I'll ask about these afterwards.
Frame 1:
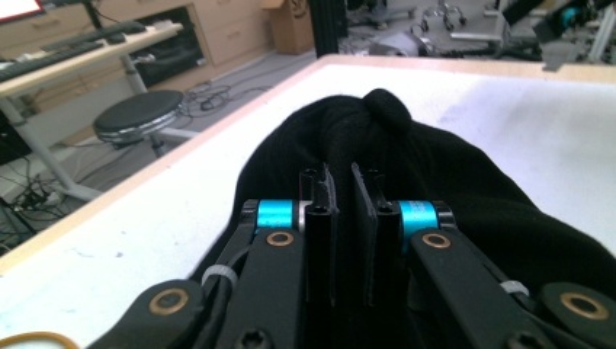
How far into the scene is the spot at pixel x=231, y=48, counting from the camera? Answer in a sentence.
The image puts the spot at pixel x=231, y=48 at a depth of 113.7 inches.
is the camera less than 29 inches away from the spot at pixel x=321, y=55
nope
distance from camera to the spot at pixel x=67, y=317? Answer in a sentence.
The spot at pixel x=67, y=317 lies at roughly 10.2 inches from the camera.
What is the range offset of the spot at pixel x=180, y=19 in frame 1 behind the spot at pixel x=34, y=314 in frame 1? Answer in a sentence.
The difference in camera distance, the spot at pixel x=180, y=19 in frame 1 minus the spot at pixel x=34, y=314 in frame 1, is 87.7 inches.
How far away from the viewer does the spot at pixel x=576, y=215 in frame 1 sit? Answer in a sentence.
The range from the camera to the spot at pixel x=576, y=215 in frame 1 is 10.3 inches.
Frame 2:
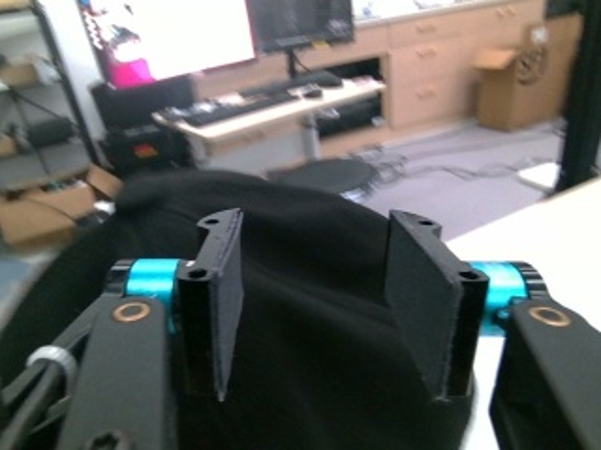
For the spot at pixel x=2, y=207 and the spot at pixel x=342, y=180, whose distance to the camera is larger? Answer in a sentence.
Given the spot at pixel x=2, y=207 and the spot at pixel x=342, y=180, the farther one from the lens is the spot at pixel x=2, y=207.
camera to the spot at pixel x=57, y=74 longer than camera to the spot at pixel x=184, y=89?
yep
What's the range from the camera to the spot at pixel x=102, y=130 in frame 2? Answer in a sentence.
The spot at pixel x=102, y=130 in frame 2 appears at a camera distance of 105.1 inches.
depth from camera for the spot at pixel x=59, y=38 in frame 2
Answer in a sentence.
The distance between the lens and the spot at pixel x=59, y=38 in frame 2 is 94.5 inches.
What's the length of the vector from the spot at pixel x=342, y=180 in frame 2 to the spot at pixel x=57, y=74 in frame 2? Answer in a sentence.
The vector from the spot at pixel x=342, y=180 in frame 2 to the spot at pixel x=57, y=74 in frame 2 has a length of 84.0 inches.
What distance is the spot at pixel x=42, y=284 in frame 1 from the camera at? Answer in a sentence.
The distance between the camera and the spot at pixel x=42, y=284 in frame 1 comes out to 11.5 inches.
